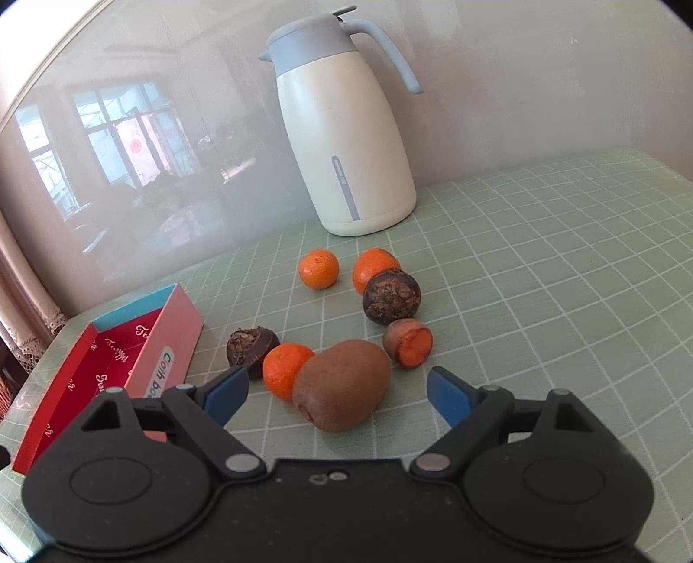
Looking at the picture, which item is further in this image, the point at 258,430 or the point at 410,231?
the point at 410,231

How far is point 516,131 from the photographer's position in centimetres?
40.0

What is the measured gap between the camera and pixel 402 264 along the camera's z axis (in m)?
0.306

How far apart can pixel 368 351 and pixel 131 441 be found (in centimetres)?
14.0

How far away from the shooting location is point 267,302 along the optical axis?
339mm

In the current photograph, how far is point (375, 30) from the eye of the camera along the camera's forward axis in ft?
0.844

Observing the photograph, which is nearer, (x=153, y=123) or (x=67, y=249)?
(x=153, y=123)

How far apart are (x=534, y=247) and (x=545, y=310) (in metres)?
0.087

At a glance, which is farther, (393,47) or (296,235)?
(296,235)

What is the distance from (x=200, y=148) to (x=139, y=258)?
26.2 cm

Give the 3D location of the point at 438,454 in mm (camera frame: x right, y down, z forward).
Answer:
(21, 33, 59)

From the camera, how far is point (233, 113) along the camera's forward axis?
40.9 cm

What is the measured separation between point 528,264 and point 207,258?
0.508 meters

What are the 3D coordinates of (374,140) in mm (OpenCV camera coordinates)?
(38, -168, 322)

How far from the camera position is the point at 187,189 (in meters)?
0.476

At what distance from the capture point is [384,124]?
322mm

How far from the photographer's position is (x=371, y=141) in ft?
1.055
